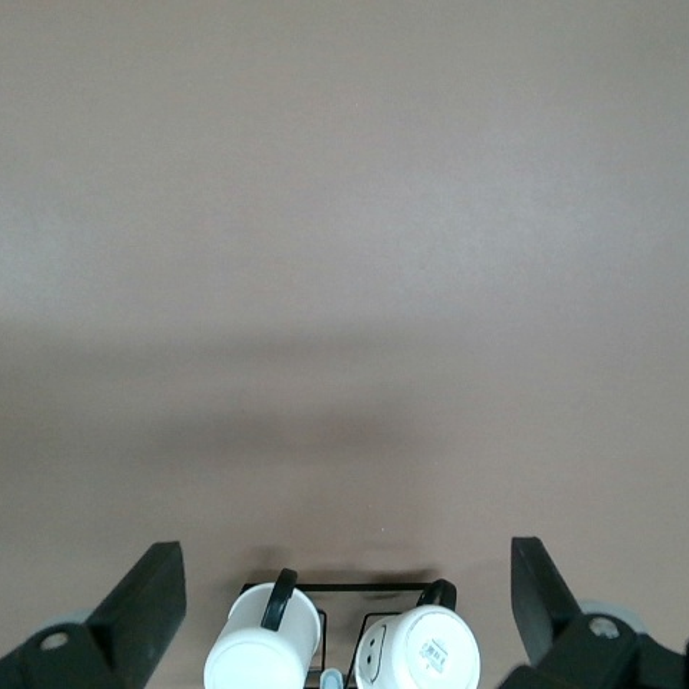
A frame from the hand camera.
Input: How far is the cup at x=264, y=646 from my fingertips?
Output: Approximately 14.7 in.
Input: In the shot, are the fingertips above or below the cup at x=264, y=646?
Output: Above.
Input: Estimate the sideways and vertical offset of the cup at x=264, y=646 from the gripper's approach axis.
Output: Left 3.5 in, then down 9.0 in.
